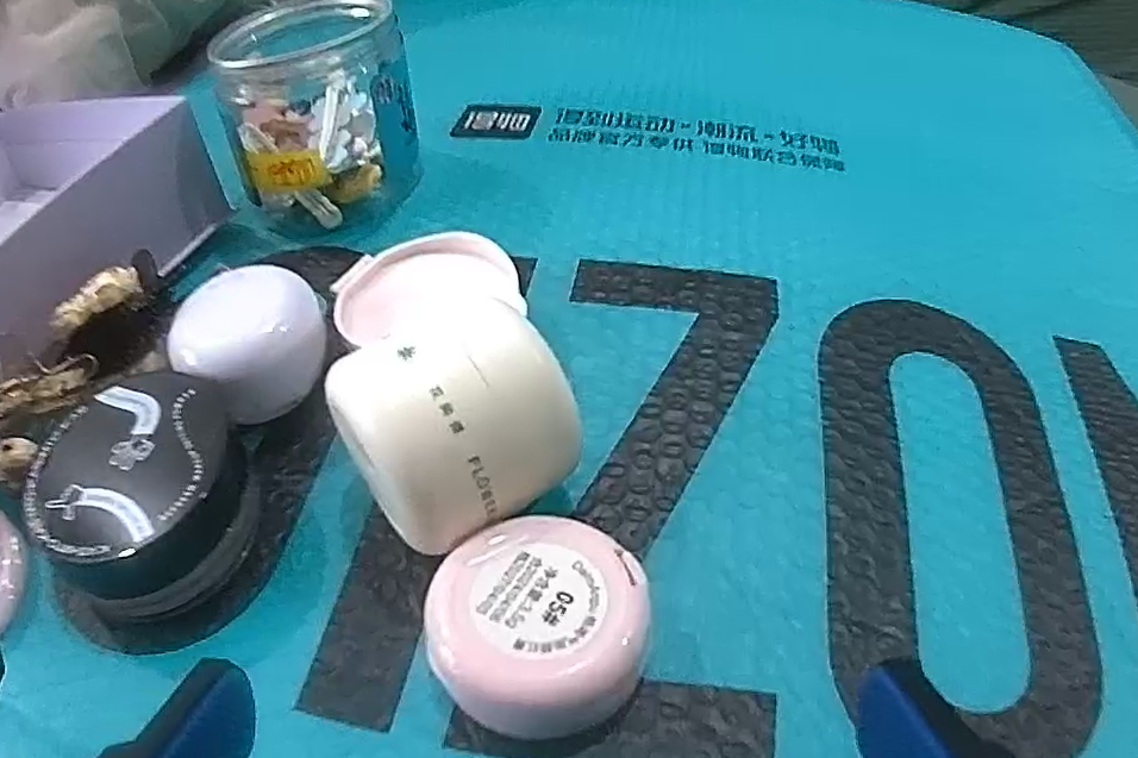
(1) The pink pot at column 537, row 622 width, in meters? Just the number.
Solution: 0.050
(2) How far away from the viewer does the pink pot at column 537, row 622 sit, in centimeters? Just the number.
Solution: 15.6
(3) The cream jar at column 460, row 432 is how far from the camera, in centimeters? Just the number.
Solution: 16.3
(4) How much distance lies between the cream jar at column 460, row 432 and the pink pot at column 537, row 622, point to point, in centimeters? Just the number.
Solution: 4.5
